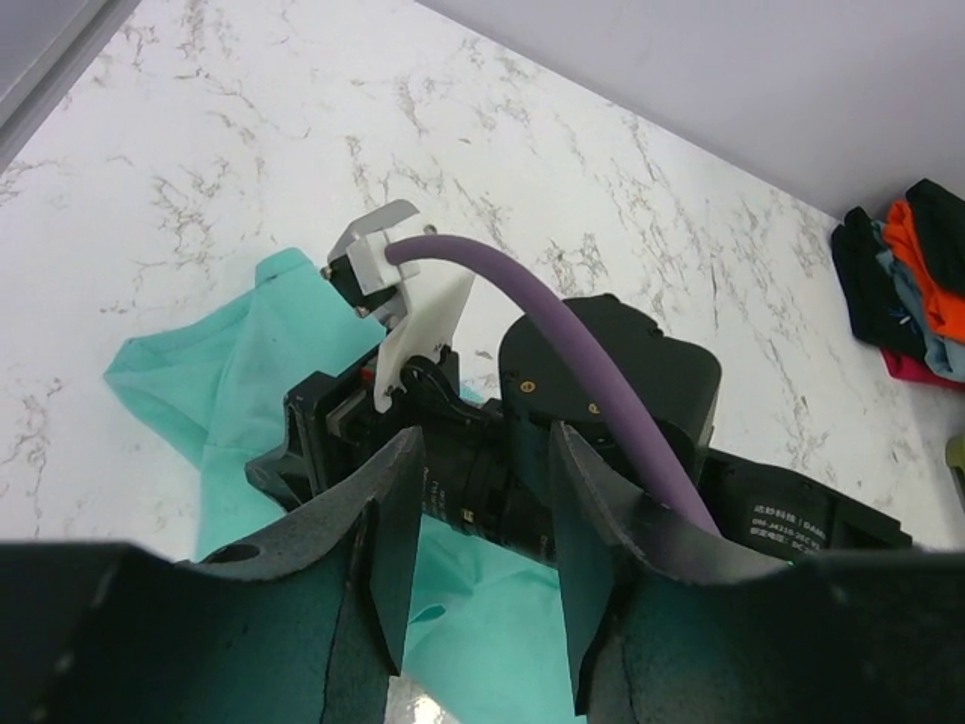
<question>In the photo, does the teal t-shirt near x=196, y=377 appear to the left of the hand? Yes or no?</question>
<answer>Yes</answer>
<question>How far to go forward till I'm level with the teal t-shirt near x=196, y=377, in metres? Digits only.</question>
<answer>0.15</answer>
